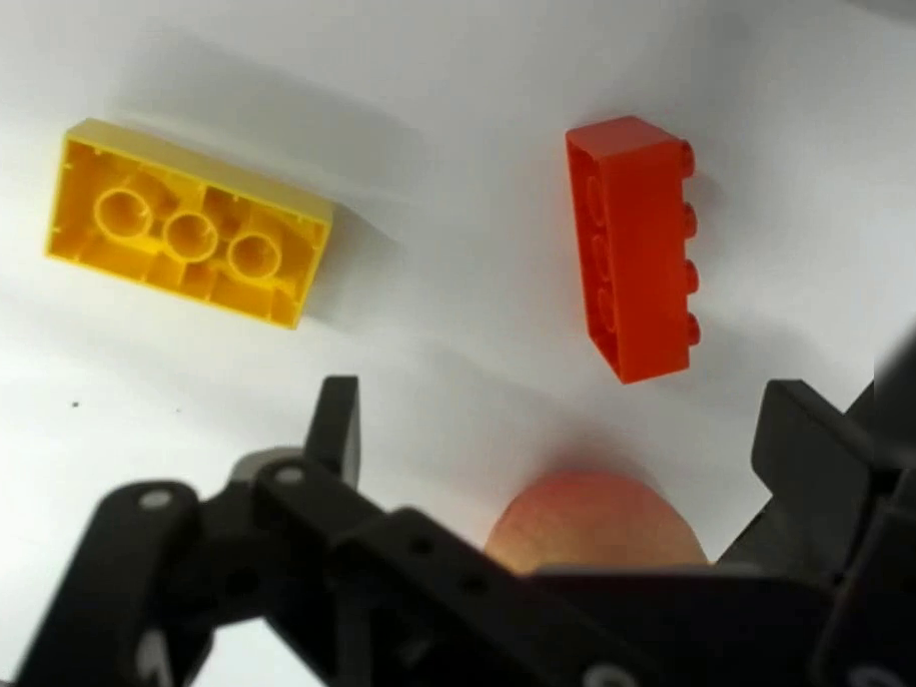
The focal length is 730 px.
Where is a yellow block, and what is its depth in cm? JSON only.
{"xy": [171, 218], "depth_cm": 17.8}
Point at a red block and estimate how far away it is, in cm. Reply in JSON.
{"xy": [630, 158], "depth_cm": 17.0}
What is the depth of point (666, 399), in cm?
24.4
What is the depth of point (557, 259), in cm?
21.6
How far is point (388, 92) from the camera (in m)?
0.189
